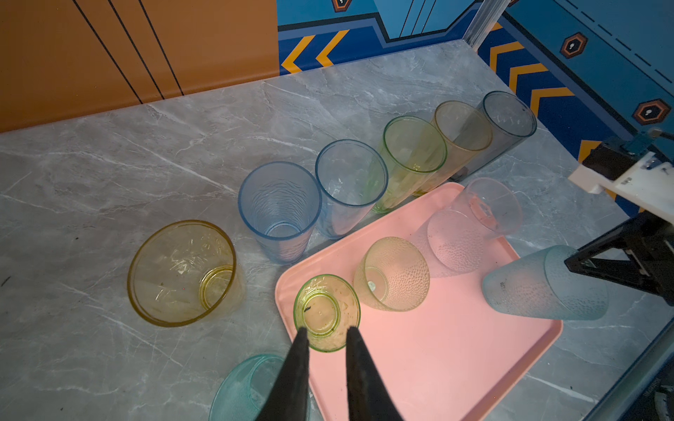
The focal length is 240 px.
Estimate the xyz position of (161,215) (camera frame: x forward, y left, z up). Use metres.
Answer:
(0.350, 0.250, -0.012)

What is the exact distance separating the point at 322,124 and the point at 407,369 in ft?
1.329

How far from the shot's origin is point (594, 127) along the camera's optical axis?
544 mm

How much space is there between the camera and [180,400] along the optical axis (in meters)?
0.270

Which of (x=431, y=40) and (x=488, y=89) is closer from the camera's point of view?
(x=488, y=89)

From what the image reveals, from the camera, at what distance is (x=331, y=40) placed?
521mm

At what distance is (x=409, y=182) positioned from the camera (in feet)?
0.974

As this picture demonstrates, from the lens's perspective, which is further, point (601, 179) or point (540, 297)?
point (540, 297)

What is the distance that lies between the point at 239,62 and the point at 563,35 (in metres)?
0.727

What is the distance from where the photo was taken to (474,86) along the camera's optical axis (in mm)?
592

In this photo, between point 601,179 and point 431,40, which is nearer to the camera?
point 601,179

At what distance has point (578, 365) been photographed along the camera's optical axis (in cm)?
35.3

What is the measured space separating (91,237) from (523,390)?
2.072ft

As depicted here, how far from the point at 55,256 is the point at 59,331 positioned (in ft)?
0.304

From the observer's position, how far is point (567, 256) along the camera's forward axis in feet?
0.955

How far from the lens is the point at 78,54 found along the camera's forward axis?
0.352 meters

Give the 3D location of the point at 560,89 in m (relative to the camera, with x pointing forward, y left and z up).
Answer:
(0.575, -0.563, 0.269)

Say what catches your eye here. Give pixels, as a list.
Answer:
- small green glass (327, 309)
- yellow tumbler (183, 272)
